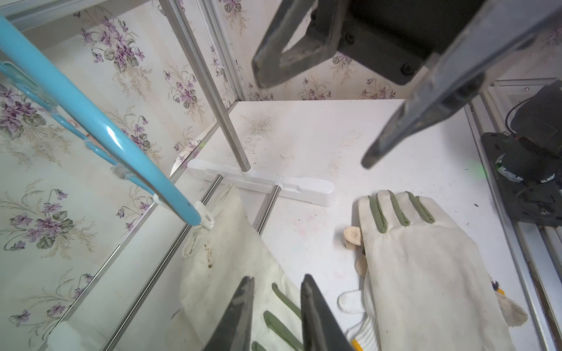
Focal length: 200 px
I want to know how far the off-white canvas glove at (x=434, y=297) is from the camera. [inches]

9.9 inches.

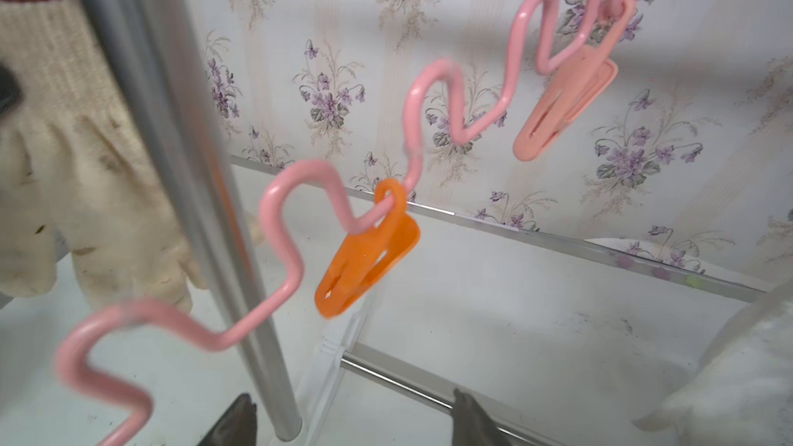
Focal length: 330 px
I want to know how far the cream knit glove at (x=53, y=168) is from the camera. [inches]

5.9 inches.

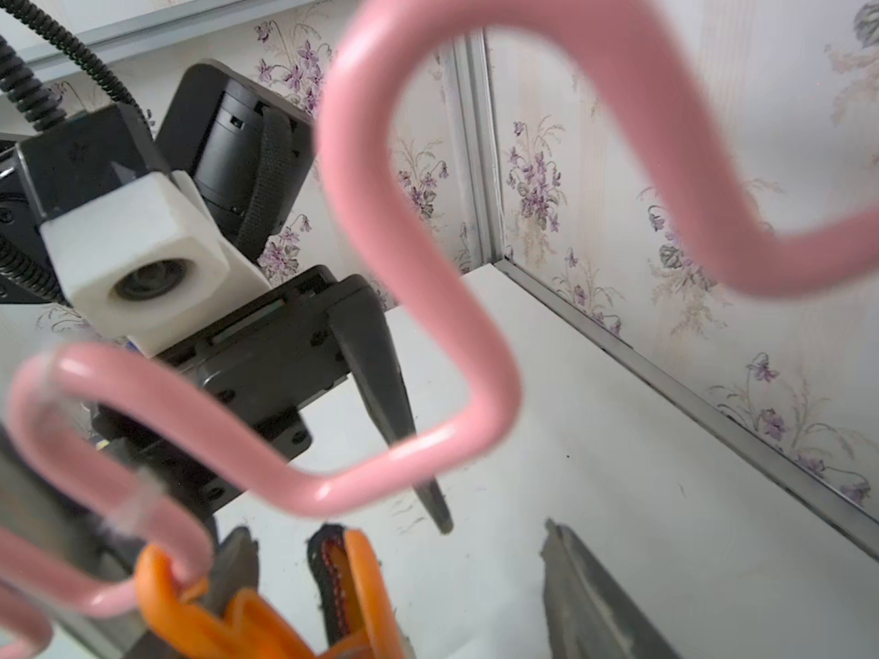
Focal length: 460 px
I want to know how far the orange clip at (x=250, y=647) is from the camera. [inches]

2.8 inches.

